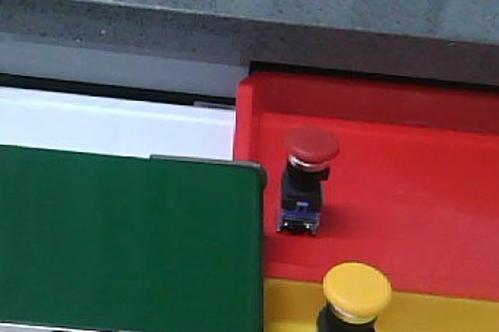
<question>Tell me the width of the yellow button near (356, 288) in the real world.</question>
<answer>0.036 m wide.</answer>
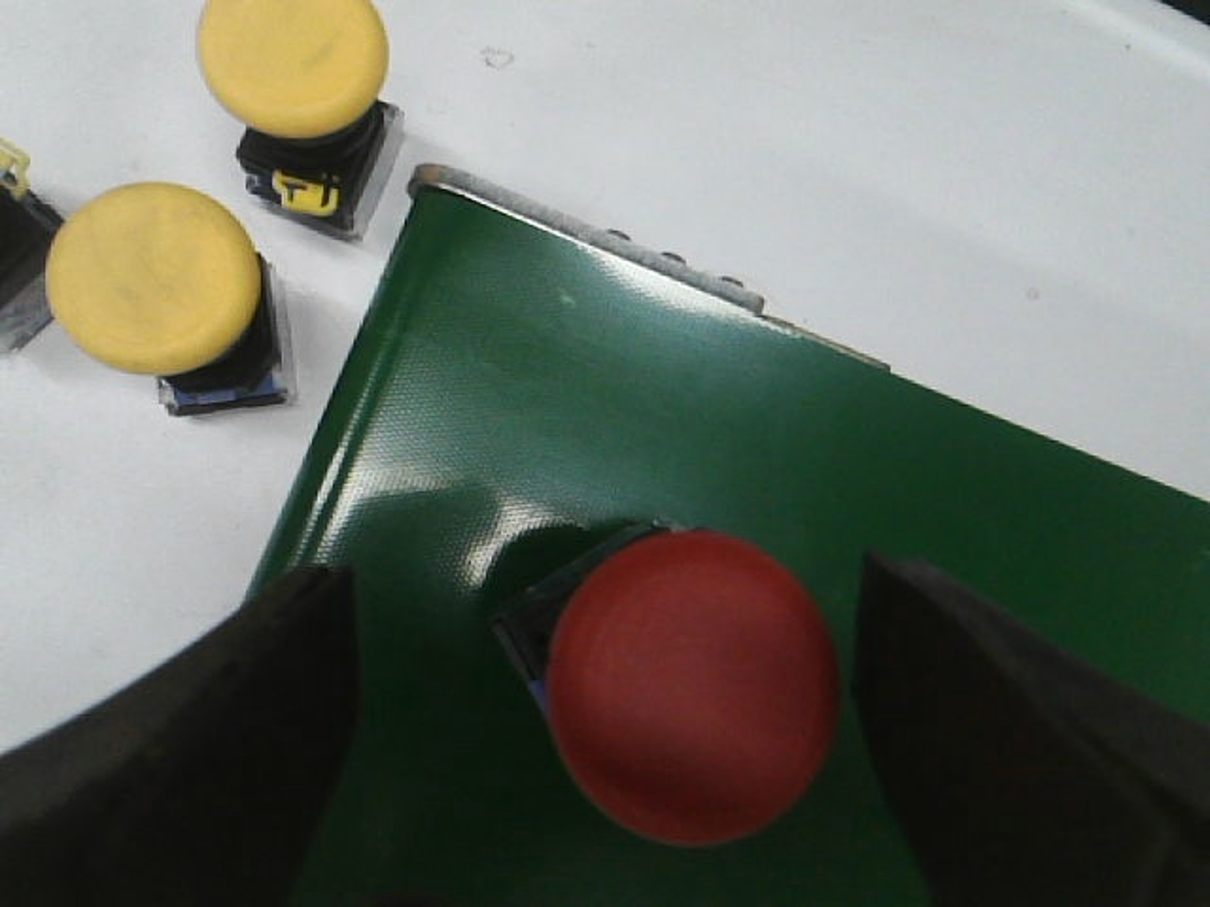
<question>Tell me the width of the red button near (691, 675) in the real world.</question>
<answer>0.036 m wide.</answer>
